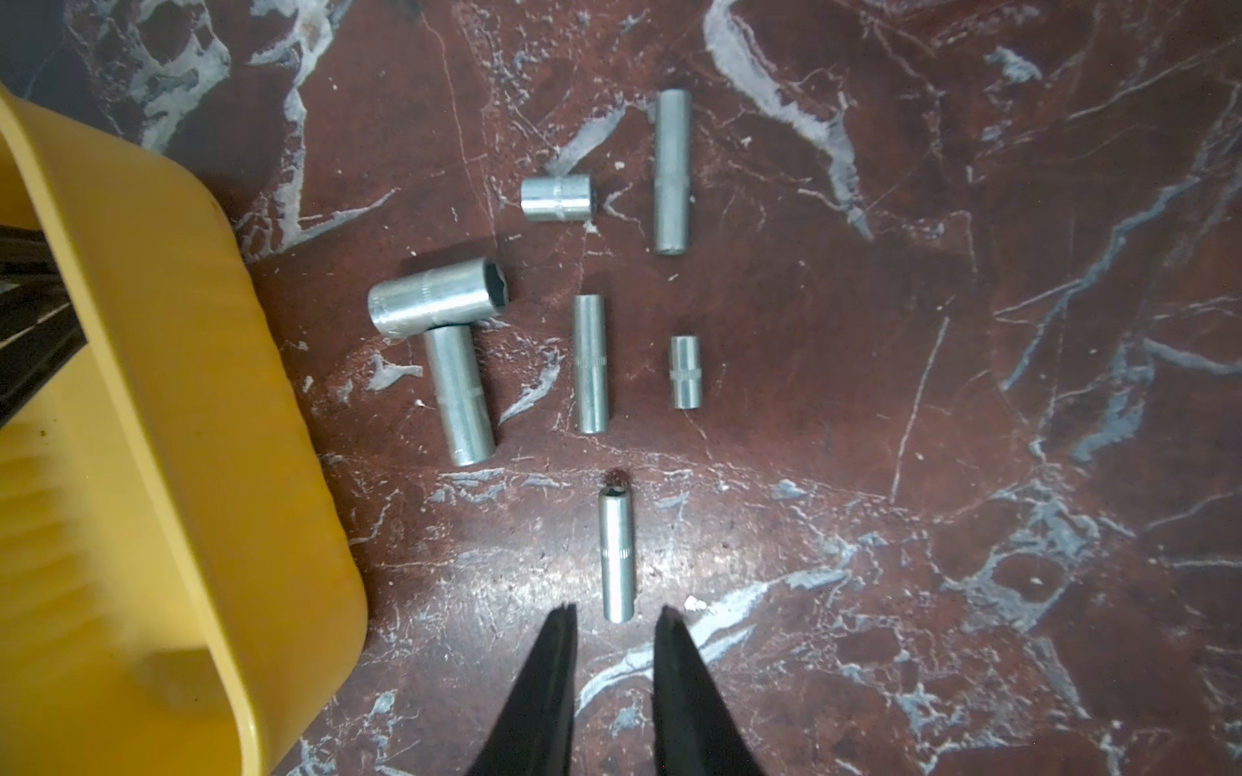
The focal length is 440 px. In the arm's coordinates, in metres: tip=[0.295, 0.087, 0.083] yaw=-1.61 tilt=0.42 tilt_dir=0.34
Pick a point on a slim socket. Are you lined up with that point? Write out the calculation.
Slim socket: pixel (616, 550)
Going straight down, the gripper lands at: (644, 507)
Error right in the picture: about -0.009 m
Error up in the picture: about -0.012 m
Picture right, in the arm's axes = (cos(yaw), sin(yaw)) = (cos(-1.61), sin(-1.61)) = (-0.039, -0.999)
Picture up, in the arm's axes = (-sin(yaw), cos(yaw)) = (0.999, -0.039)
Move = error right * picture right + error up * picture up = -0.009 * (-0.039, -0.999) + (-0.012) * (0.999, -0.039) = (-0.012, 0.009) m
Goal = tip + move = (0.295, 0.087) + (-0.012, 0.009) = (0.283, 0.096) m
Distance to move = sqrt((-0.012)^2 + 0.009^2) = 0.015 m
Lined up (within 0.02 m)? 0.015 < 0.02, so yes
